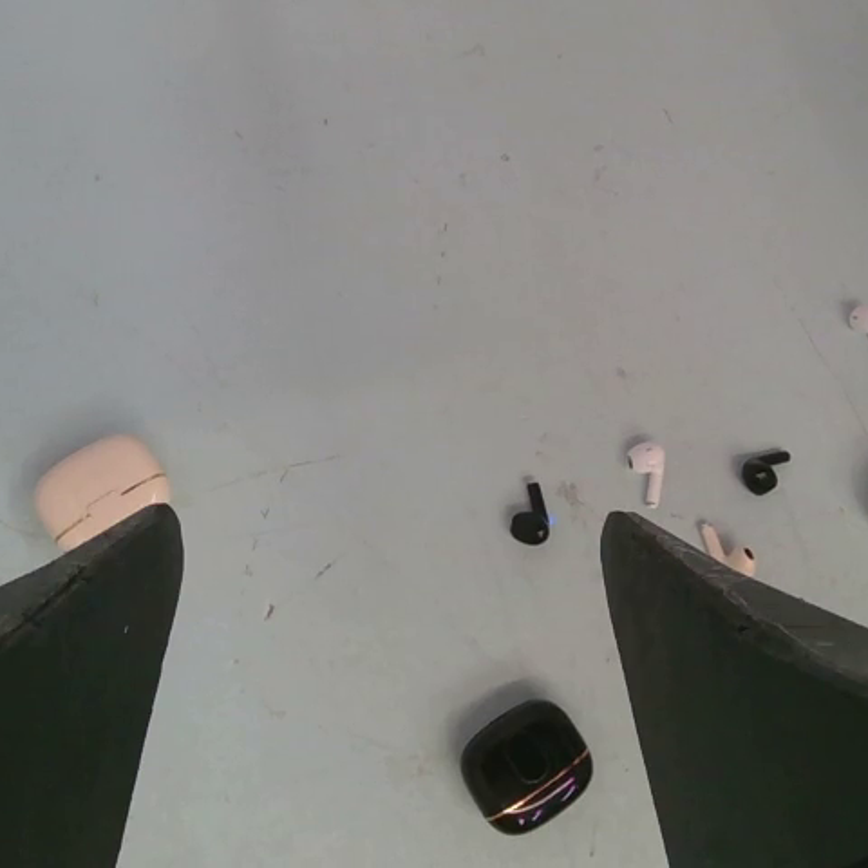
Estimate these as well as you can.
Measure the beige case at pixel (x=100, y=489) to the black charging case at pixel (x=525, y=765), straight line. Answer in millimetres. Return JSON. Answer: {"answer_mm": 215}
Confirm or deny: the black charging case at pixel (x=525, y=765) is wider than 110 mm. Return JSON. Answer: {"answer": false}
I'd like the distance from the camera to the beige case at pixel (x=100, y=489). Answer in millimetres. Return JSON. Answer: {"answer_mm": 336}
